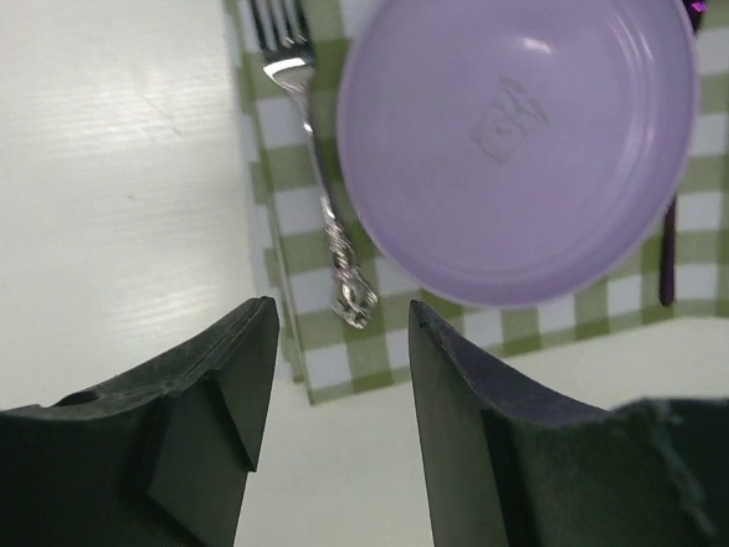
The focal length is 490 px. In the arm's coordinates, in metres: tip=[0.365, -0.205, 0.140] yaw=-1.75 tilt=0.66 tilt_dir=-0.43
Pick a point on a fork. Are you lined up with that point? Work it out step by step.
Fork: pixel (322, 188)
Where the gripper would land if lowered straight down: (308, 226)
Gap right in the picture ≈ 0.007 m
Gap up in the picture ≈ 0.021 m
Picture right, in the arm's axes = (cos(yaw), sin(yaw)) = (cos(-1.75), sin(-1.75)) = (-0.178, -0.984)
Picture up, in the arm's axes = (-sin(yaw), cos(yaw)) = (0.984, -0.178)
Move = gap right × picture right + gap up × picture up = 0.007 × (-0.178, -0.984) + 0.021 × (0.984, -0.178) = (0.019, -0.011) m
Target = tip + move = (0.365, -0.205) + (0.019, -0.011) = (0.384, -0.216) m
Length of the move = √(0.019² + (-0.011)²) = 0.022 m
Lined up (within 0.02 m)? 0.022 ≥ 0.02, so no
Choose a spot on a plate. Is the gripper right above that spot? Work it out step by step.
Plate: pixel (518, 124)
Where the gripper would land if lowered straight down: (308, 226)
Gap right in the picture ≈ 0.118 m
Gap up in the picture ≈ 0.055 m
Picture right, in the arm's axes = (cos(yaw), sin(yaw)) = (cos(-1.75), sin(-1.75)) = (-0.178, -0.984)
Picture up, in the arm's axes = (-sin(yaw), cos(yaw)) = (0.984, -0.178)
Move = gap right × picture right + gap up × picture up = 0.118 × (-0.178, -0.984) + 0.055 × (0.984, -0.178) = (0.033, -0.126) m
Target = tip + move = (0.365, -0.205) + (0.033, -0.126) = (0.398, -0.331) m
Length of the move = √(0.033² + (-0.126)²) = 0.130 m
Lined up (within 0.02 m)? 0.130 ≥ 0.02, so no
